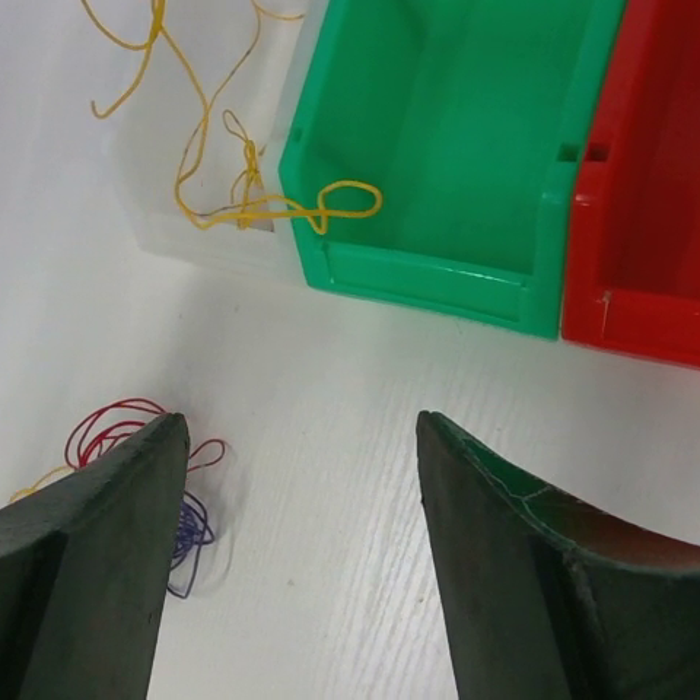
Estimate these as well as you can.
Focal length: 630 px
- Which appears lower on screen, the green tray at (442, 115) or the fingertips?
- the fingertips
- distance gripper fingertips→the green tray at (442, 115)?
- 23.1 cm
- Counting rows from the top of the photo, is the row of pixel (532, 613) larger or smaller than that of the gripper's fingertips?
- larger
